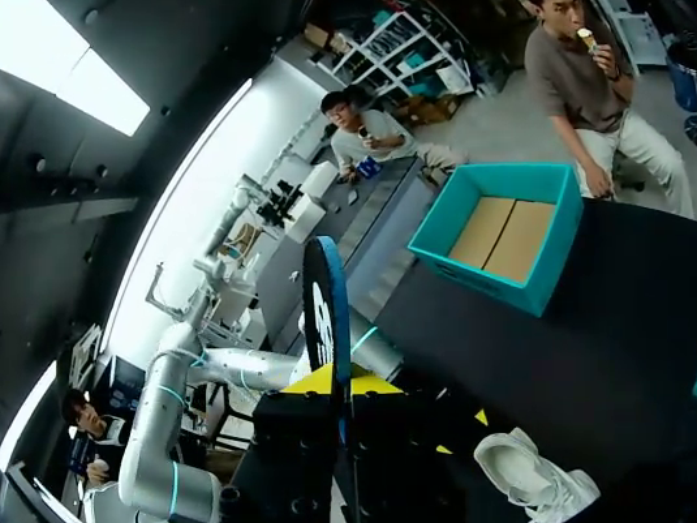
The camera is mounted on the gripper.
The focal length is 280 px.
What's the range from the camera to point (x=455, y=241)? The camera is 0.78 m from point (x=455, y=241).
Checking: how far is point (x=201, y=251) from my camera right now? Approximately 1.32 m.
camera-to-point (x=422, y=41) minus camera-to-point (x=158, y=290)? My estimate is -1.57 m.
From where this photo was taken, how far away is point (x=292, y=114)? Roughly 4.08 m.
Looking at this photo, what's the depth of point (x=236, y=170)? Looks like 4.03 m.
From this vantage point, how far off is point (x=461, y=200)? About 0.75 m from the camera.
